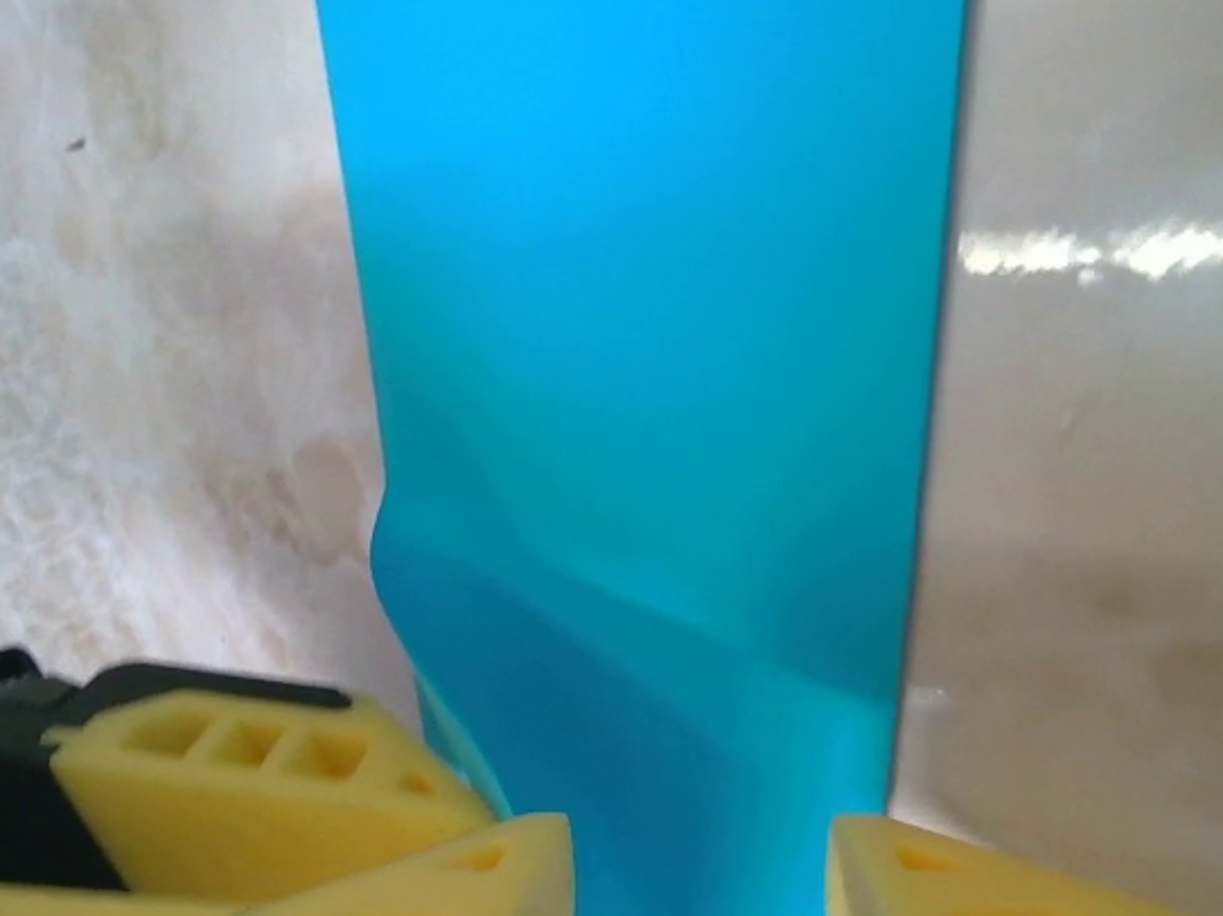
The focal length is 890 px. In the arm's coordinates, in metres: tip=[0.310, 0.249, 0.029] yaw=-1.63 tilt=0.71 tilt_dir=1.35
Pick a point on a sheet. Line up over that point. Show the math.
Sheet: at (653, 307)
Where the gripper would land: (810, 767)
Error right in the picture ≈ -0.023 m
Error up in the picture ≈ 0.054 m
Picture right, in the arm's axes = (cos(yaw), sin(yaw)) = (cos(-1.63), sin(-1.63)) = (-0.059, -0.998)
Picture up, in the arm's axes = (-sin(yaw), cos(yaw)) = (0.998, -0.059)
Move = error right * picture right + error up * picture up = -0.023 * (-0.059, -0.998) + 0.054 * (0.998, -0.059) = (0.055, 0.020) m
New position = tip + move = (0.310, 0.249) + (0.055, 0.020) = (0.365, 0.269) m
Length of the move = sqrt(0.055^2 + 0.020^2) = 0.059 m
Lined up before moving (within 0.02 m)? 0.059 >= 0.02, so no
